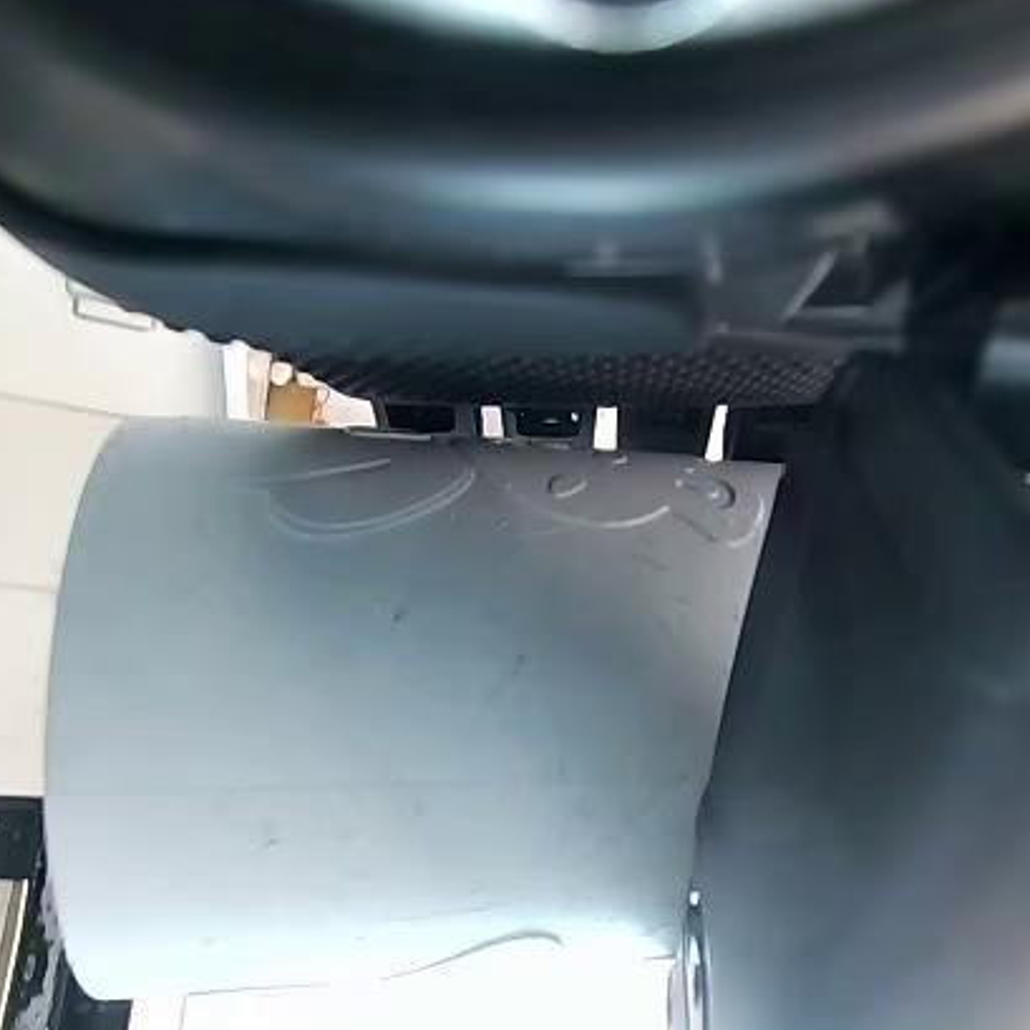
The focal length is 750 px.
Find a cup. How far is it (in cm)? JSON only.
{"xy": [376, 701], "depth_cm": 7.4}
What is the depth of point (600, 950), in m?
0.081
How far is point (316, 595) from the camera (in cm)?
7.5
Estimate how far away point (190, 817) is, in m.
0.072
